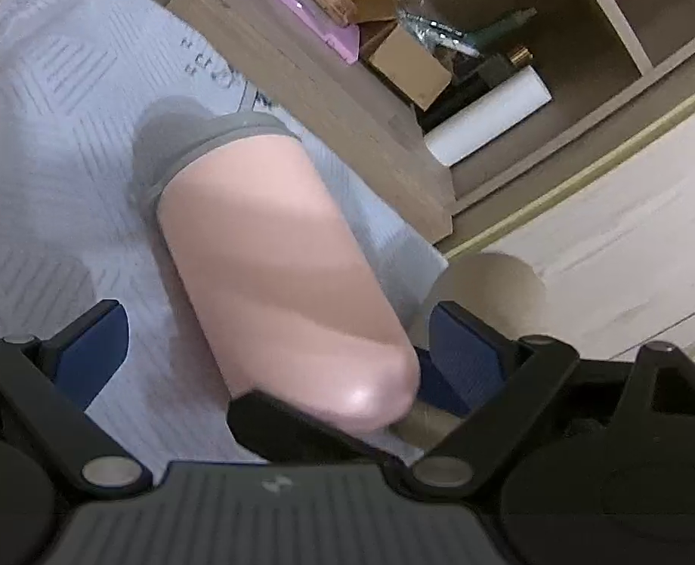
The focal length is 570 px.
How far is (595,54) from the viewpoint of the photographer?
2.132ft

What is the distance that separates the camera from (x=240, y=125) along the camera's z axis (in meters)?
0.193

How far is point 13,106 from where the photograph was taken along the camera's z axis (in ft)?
0.559

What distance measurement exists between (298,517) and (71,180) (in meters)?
0.166

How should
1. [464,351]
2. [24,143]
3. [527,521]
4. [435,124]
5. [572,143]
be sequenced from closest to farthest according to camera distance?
[527,521] < [464,351] < [24,143] < [572,143] < [435,124]

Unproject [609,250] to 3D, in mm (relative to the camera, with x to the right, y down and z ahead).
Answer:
(351, -29, 698)

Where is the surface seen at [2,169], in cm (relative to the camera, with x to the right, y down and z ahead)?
(-11.4, -3.4, 15.9)

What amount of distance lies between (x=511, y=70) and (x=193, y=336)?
62.7 centimetres

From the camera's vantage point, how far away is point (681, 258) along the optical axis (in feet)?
2.313

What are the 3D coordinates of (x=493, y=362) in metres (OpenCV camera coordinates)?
(0.032, 0.018, 0.120)

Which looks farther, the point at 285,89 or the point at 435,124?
the point at 435,124

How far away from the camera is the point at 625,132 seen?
593mm

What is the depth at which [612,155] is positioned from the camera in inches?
23.65

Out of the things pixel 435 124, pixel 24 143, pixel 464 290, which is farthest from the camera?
pixel 435 124

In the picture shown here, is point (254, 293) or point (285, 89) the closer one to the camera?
point (254, 293)

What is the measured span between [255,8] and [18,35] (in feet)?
1.358

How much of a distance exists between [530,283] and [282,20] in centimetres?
44.3

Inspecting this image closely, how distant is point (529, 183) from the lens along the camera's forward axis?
0.676 metres

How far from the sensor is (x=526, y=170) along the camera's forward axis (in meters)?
0.686

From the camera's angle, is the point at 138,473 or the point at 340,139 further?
the point at 340,139

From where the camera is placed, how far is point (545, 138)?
0.660m

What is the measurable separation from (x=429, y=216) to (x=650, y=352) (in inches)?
24.24

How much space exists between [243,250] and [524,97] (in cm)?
60.0
